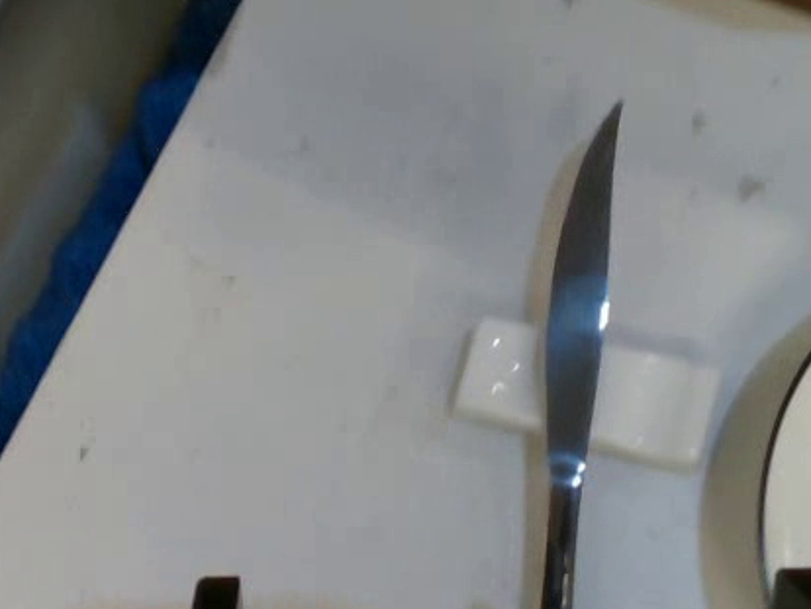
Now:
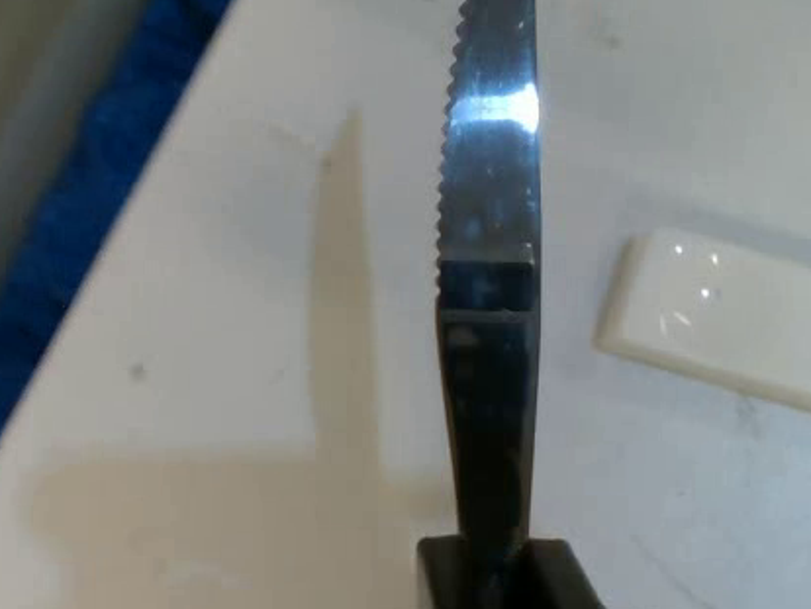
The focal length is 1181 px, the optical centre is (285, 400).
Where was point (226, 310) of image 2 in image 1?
[155, 397]
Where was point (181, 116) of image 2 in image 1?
[117, 245]
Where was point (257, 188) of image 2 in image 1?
[178, 299]
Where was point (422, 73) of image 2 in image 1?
[305, 205]
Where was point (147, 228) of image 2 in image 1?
[91, 333]
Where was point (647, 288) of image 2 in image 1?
[481, 365]
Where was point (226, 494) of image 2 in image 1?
[157, 547]
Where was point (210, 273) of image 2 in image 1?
[142, 367]
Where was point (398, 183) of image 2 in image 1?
[290, 291]
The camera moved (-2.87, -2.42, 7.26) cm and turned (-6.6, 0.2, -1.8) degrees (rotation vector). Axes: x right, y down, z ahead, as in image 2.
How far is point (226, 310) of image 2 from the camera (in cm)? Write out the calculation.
In image 1: (155, 397)
Lens distortion: small
With the camera's turn undone = (155, 397) rotated by (6.6, -0.2, 1.8) degrees = (152, 256)
Disparity in x = 152 − 226 = -74 px
Pixels from centre = 152 − 285 = -133 px
Depth = (focal length × move right − pixels from centre × move ahead) ÷ disparity = (1181 × (-2.87) − (-133) × 7.26) ÷ (-74) = (-3389.47 − (-965.58)) ÷ (-74) = -2423.89 ÷ (-74) = 32.8 cm
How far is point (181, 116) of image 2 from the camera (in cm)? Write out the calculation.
In image 1: (117, 245)
Lens distortion: small
With the camera's turn undone = (117, 245) rotated by (6.6, -0.2, 1.8) degrees = (116, 98)
Disparity in x = 116 − 181 = -65 px
Pixels from centre = 116 − 285 = -169 px
Depth = (focal length × move right − pixels from centre × move ahead) ÷ disparity = (1181 × (-2.87) − (-169) × 7.26) ÷ (-65) = (-3389.47 − (-1226.94)) ÷ (-65) = -2162.53 ÷ (-65) = 33.3 cm
